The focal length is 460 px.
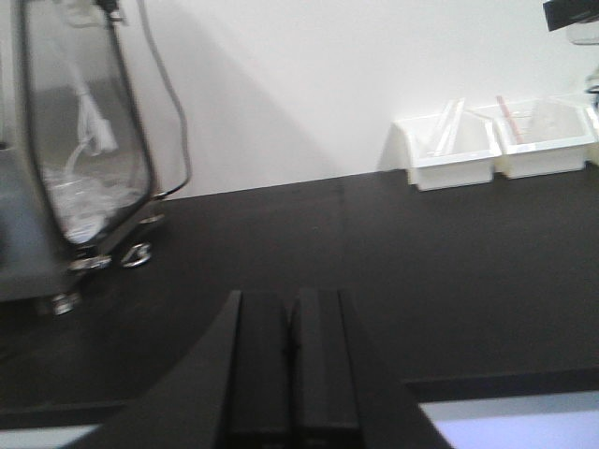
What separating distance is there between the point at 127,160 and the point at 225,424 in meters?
0.896

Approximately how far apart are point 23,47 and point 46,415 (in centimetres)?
43.8

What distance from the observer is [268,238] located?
779 mm

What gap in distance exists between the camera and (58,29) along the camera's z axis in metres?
0.758

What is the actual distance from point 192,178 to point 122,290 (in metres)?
0.484

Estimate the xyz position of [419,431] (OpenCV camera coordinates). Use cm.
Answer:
(1.9, 3.3, 6.7)

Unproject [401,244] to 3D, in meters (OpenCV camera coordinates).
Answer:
(0.160, 0.058, 0.661)

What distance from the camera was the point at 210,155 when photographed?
1.096 m

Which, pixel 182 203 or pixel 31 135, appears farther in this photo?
pixel 182 203

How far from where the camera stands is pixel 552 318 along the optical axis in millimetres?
443

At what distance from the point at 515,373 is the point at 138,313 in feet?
1.407

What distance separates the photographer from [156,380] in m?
0.449

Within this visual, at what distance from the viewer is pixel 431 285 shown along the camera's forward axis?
1.769ft

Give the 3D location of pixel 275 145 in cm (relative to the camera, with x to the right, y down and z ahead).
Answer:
(-3.2, -13.6, 107.9)

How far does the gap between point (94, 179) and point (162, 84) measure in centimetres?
33.7

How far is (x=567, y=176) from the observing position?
32.13 inches

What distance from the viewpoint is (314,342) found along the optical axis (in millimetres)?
92

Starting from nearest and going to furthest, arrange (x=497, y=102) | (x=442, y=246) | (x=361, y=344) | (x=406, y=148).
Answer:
(x=361, y=344) → (x=442, y=246) → (x=406, y=148) → (x=497, y=102)

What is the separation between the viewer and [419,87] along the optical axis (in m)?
1.018

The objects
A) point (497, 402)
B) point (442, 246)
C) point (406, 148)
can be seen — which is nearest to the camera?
point (497, 402)

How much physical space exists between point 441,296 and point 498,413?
152 millimetres

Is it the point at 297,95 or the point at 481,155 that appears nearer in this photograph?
the point at 481,155

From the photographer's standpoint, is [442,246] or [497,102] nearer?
[442,246]
